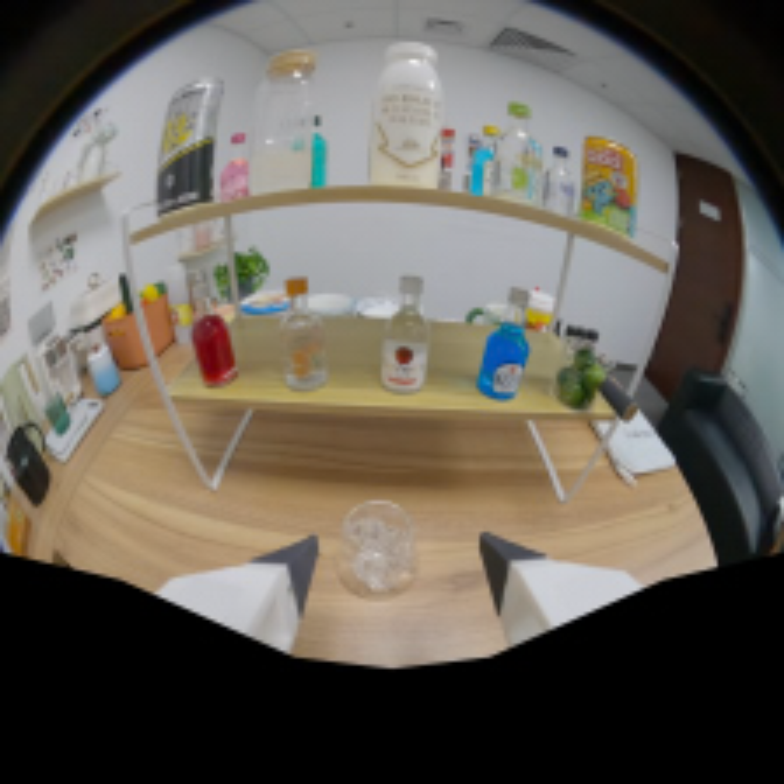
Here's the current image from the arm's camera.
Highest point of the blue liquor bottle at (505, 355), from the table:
24.7 centimetres
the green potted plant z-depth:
122.8 centimetres
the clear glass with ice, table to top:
7.7 centimetres
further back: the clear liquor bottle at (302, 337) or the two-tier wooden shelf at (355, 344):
the two-tier wooden shelf
